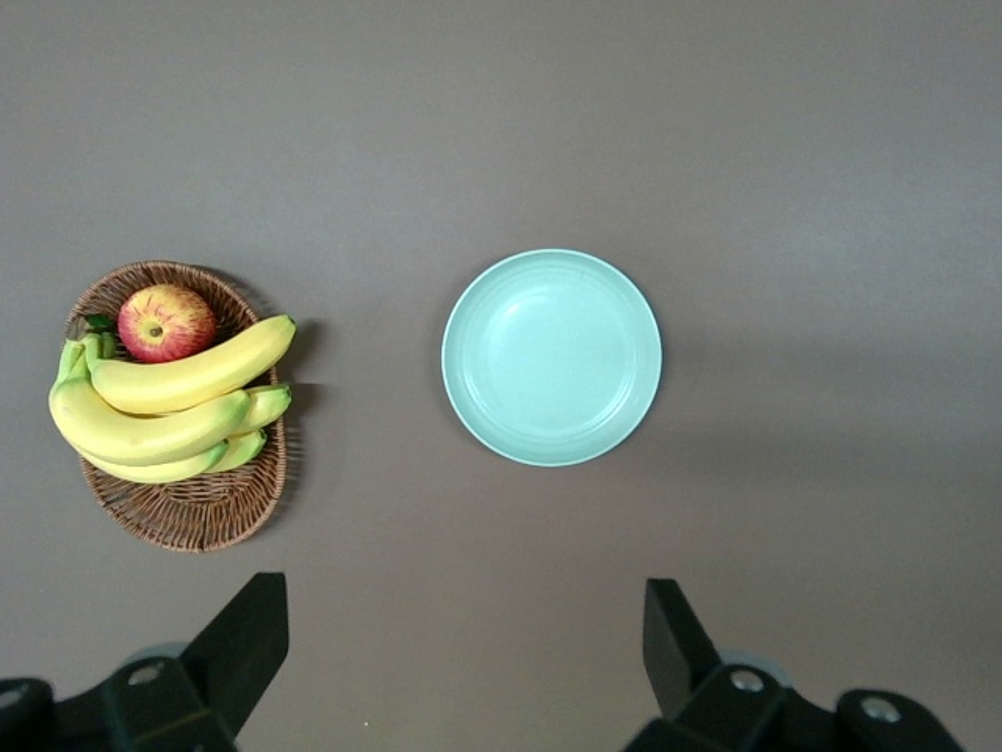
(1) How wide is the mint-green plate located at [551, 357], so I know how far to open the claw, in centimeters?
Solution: ~20.0 cm.
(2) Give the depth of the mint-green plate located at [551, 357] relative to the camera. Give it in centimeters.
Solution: ~56.9 cm.
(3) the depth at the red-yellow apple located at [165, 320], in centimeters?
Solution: ~51.6 cm.
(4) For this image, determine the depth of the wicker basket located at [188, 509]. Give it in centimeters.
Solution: ~60.4 cm.
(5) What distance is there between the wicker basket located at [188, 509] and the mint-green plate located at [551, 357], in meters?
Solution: ~0.393 m.
